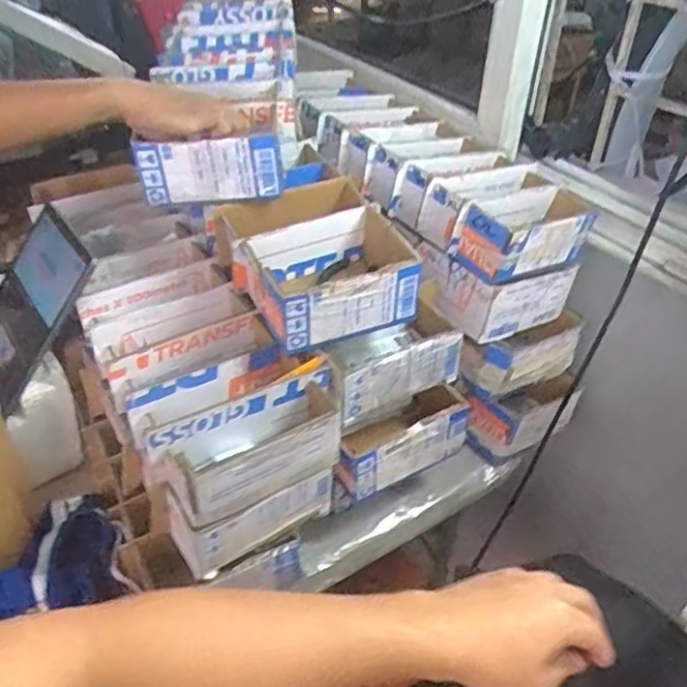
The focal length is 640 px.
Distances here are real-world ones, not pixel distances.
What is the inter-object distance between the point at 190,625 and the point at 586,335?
0.68 meters

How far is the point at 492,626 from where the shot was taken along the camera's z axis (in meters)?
0.41

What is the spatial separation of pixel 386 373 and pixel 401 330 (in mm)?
114

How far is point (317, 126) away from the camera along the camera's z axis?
920 millimetres

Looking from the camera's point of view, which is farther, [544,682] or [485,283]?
[485,283]

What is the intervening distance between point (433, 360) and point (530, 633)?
1.106 ft

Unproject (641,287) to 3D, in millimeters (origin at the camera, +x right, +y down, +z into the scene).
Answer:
(358, -67, 775)

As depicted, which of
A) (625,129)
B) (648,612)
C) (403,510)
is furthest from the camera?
(625,129)

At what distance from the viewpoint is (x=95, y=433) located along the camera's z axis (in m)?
0.83

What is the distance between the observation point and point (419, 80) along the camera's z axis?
1.13 meters

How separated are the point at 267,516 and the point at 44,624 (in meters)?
0.32

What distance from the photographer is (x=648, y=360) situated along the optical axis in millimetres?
812

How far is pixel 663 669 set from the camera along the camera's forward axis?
47.1 centimetres

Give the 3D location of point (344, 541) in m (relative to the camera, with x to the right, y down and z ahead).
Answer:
(0.002, 0.235, 0.765)

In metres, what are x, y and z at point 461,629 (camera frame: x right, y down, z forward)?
(0.074, 0.180, 0.406)

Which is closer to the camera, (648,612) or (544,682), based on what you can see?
(544,682)

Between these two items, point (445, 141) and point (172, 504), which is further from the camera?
point (445, 141)

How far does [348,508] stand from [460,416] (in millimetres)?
193

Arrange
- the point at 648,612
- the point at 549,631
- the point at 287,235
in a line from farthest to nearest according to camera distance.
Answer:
the point at 287,235 → the point at 648,612 → the point at 549,631

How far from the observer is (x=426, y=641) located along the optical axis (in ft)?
1.30

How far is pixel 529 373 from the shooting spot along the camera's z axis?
0.82 m

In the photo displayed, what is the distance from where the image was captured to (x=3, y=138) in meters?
0.68

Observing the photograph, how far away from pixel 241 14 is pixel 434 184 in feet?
1.81
